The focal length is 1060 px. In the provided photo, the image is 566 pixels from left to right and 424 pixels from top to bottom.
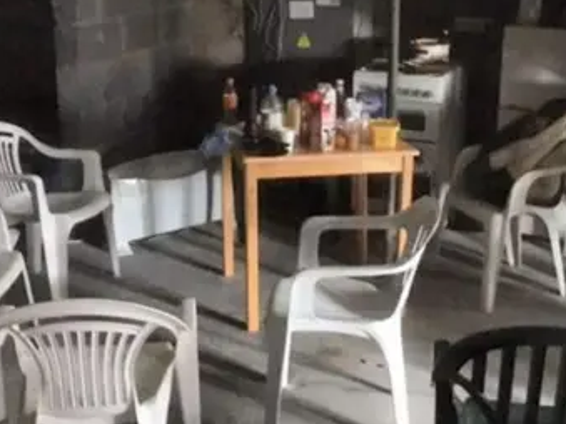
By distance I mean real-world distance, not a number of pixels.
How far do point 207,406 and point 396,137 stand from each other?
121 centimetres

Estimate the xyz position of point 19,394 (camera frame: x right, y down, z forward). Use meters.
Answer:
(-0.62, 0.43, 2.56)

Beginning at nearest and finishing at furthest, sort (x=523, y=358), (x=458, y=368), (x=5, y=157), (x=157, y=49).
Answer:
(x=458, y=368)
(x=523, y=358)
(x=5, y=157)
(x=157, y=49)

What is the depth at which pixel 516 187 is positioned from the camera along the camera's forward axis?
3921 mm

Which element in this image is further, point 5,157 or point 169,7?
point 169,7

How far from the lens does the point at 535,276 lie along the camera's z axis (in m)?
4.32

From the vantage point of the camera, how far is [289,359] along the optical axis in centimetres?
355

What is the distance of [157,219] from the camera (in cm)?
465

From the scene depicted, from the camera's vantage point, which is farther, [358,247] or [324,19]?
[324,19]

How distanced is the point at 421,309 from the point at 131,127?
1829mm

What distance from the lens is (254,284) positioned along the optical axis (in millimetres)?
3733

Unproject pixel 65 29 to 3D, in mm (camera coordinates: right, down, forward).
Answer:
(-907, -768, 4500)

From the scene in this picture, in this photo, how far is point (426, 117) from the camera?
4769 millimetres

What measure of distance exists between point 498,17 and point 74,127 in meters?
2.24

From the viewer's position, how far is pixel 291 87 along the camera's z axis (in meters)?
5.58

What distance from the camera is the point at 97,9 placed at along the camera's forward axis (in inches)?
183

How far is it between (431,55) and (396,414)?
2420mm

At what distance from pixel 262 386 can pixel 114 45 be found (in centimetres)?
205

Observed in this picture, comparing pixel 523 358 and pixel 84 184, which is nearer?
pixel 523 358

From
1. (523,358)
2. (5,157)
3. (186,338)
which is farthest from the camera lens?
(5,157)

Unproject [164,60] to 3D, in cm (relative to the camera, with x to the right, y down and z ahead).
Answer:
(-60, -76, 539)

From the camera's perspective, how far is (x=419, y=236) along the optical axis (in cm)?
298

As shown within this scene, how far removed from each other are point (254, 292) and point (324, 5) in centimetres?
223
